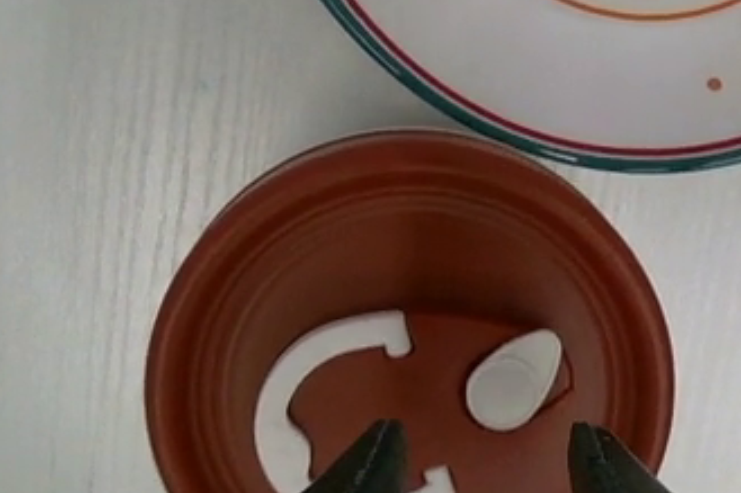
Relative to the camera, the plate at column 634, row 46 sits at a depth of 22.6 centimetres.
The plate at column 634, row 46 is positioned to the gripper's right.
